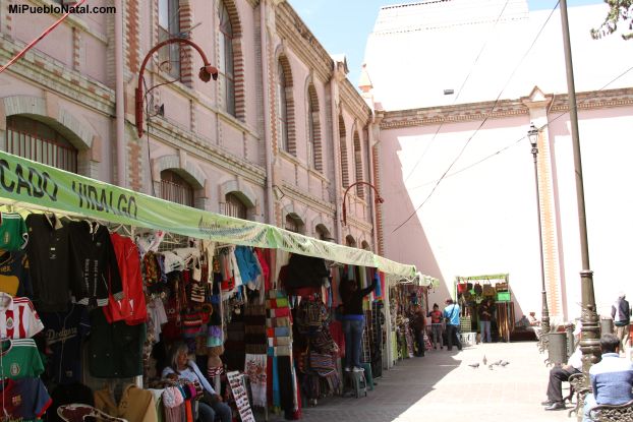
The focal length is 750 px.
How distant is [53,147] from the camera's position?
10570 millimetres

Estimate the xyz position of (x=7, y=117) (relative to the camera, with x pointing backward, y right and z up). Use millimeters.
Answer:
(-9516, -3898, 1182)

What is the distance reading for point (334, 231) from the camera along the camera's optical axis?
25.1 metres

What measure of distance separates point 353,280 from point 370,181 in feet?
57.5

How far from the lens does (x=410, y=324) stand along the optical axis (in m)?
24.9

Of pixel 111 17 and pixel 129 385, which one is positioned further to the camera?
pixel 111 17

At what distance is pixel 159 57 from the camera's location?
13.4 meters

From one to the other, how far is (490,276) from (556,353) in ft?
41.9

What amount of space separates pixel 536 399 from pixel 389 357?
691 cm

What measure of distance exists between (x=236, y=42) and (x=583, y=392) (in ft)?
37.0

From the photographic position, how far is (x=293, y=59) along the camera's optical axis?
21.8 metres

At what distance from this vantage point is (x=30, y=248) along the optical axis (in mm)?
6543

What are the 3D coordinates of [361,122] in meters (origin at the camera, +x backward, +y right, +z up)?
(-31.92, 1.92, 3.75)

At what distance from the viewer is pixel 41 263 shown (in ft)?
22.0

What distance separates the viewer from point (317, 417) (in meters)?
11.8

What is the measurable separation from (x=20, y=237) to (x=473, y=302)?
87.3 ft

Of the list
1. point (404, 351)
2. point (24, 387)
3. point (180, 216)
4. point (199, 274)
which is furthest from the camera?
point (404, 351)

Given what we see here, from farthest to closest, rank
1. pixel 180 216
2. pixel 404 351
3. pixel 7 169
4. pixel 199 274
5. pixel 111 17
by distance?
pixel 404 351, pixel 111 17, pixel 199 274, pixel 180 216, pixel 7 169

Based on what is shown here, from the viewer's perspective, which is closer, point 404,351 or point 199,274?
point 199,274

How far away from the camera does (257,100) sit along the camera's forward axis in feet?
60.1

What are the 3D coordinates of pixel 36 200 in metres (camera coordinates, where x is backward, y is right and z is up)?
(-5.68, -2.11, 0.08)

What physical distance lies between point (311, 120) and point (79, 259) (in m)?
17.7
